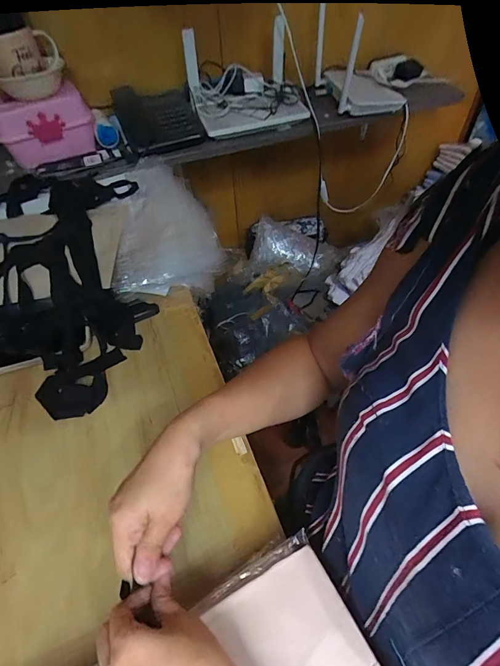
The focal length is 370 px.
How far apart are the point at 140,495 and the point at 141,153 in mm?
660

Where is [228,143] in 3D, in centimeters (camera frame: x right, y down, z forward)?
(-4.5, -39.3, 75.9)

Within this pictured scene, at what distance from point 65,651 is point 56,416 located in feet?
0.788

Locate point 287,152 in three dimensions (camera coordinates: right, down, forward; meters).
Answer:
(0.104, -0.504, 1.020)

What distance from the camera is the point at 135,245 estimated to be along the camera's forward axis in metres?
0.557

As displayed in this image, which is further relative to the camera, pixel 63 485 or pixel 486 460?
pixel 63 485

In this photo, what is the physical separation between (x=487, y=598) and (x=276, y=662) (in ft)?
0.540

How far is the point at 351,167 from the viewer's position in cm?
106.4

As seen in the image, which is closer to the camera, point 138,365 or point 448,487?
point 448,487

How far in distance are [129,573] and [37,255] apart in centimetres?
46.7

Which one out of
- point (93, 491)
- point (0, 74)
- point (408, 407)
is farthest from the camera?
point (0, 74)

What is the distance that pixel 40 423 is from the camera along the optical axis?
455 mm

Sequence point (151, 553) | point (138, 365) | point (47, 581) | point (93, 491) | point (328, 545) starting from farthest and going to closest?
point (138, 365) → point (93, 491) → point (47, 581) → point (328, 545) → point (151, 553)

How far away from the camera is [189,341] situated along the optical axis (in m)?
0.526

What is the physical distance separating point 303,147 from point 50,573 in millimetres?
1073

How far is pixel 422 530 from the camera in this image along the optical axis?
19.2 centimetres

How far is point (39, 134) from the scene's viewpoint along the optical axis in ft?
2.227

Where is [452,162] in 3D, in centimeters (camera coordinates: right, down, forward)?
(66.4, -55.9, 119.9)

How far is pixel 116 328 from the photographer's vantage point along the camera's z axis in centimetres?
53.4

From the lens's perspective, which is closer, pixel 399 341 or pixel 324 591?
pixel 399 341

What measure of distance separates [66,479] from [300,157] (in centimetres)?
98.6

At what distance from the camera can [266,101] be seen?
2.555ft

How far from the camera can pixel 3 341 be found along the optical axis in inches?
20.16
